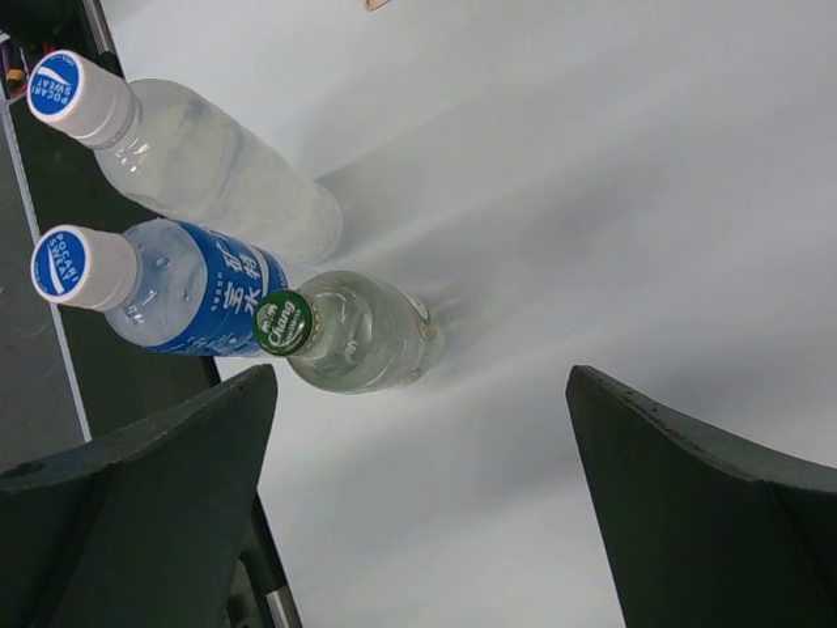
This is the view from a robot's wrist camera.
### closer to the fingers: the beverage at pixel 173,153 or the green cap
the green cap

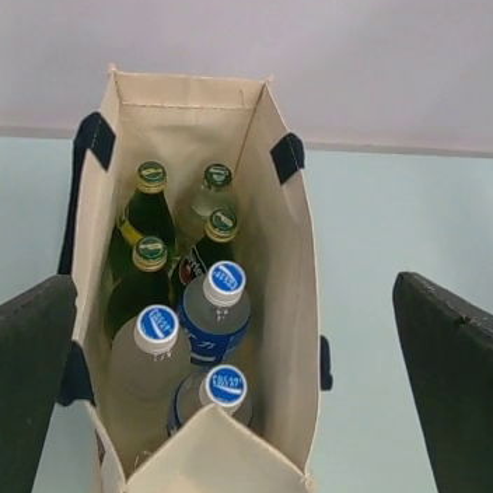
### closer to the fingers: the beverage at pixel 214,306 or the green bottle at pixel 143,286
the beverage

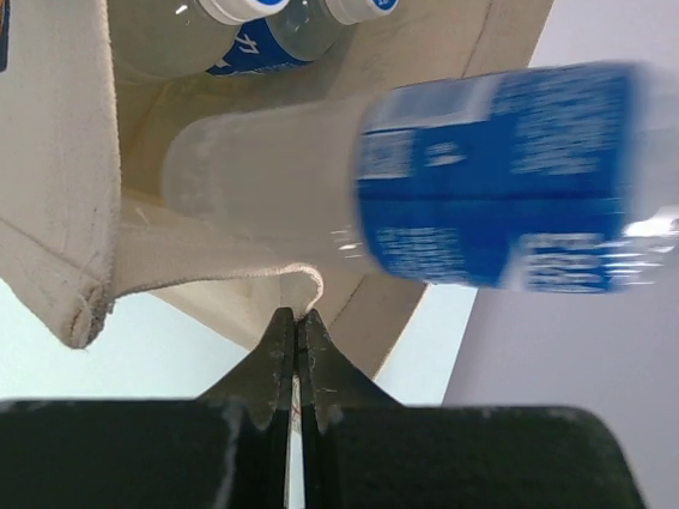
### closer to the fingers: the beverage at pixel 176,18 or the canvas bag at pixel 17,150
the canvas bag

